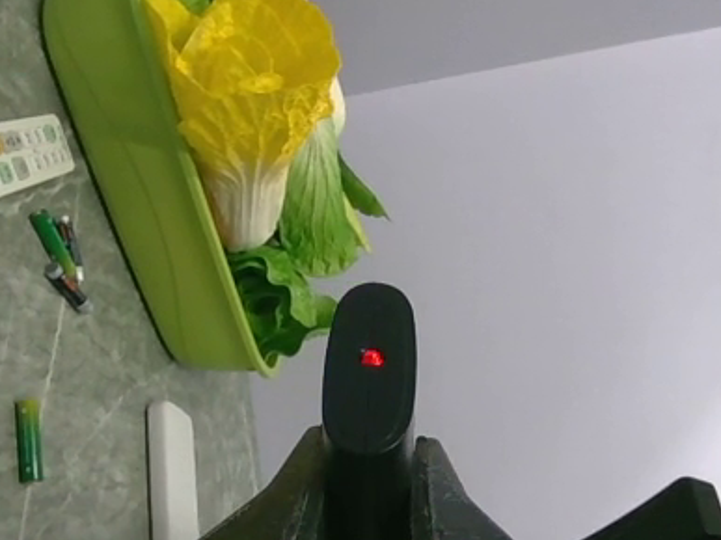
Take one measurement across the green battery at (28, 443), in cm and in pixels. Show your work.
True size: about 4.2 cm
Edge pixels: (27, 401), (30, 481)
Size in the image = sqrt((30 - 27)^2 + (481 - 401)^2) = 80 px
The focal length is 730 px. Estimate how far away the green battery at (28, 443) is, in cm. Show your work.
Depth = focal length * true size / size in the image = 730 * 4.2 / 80 = 38.3 cm
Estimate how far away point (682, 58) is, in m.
0.953
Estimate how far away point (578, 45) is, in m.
0.947
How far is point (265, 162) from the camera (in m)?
0.509
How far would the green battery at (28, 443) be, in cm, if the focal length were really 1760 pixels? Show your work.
Depth = focal length * true size / size in the image = 1760 * 4.2 / 80 = 92.4 cm
